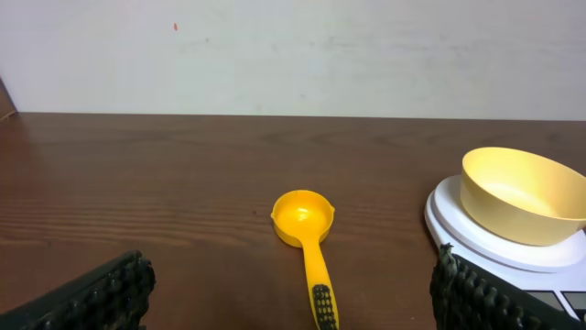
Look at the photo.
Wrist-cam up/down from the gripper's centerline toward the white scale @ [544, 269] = Down.
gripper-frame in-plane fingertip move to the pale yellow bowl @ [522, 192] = 0.25 m right; 0.10 m down.
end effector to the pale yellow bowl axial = 0.21 m.
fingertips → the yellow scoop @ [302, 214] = 0.26 m.
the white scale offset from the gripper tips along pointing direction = 0.12 m.
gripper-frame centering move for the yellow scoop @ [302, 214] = 0.01 m right; 0.13 m down.
